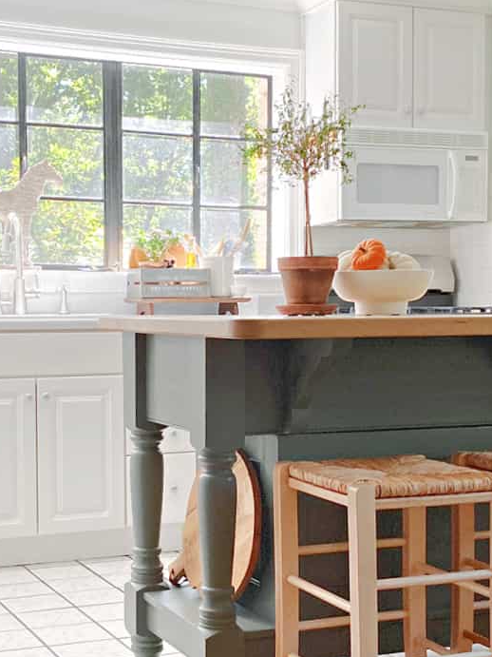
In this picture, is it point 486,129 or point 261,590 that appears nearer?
point 261,590

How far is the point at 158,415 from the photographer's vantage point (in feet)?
9.45

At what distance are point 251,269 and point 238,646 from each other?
3.11 metres

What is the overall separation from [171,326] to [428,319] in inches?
23.0

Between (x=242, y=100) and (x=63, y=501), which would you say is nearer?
(x=63, y=501)

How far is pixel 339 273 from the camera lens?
2.63 m

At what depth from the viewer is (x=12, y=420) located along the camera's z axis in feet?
14.0

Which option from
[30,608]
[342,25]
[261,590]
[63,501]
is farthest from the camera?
[342,25]

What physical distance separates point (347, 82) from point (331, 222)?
2.00 feet

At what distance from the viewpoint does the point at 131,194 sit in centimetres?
523

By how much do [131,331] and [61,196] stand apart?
231 cm

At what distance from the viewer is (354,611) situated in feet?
7.08

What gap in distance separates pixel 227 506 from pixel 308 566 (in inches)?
12.6

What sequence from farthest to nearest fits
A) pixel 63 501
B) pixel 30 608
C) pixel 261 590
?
pixel 63 501 > pixel 30 608 > pixel 261 590

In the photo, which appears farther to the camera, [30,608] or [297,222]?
[297,222]

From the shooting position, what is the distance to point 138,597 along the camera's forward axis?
296cm

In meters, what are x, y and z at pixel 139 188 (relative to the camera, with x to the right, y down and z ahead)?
(-0.49, -0.63, 5.24)

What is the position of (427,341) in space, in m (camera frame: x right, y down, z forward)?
(0.44, 0.03, 2.85)

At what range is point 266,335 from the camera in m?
2.25

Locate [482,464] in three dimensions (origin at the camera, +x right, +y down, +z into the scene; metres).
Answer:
(0.52, 0.30, 2.58)

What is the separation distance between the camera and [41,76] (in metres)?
5.08

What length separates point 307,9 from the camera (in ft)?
17.6

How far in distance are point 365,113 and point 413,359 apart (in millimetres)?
2531
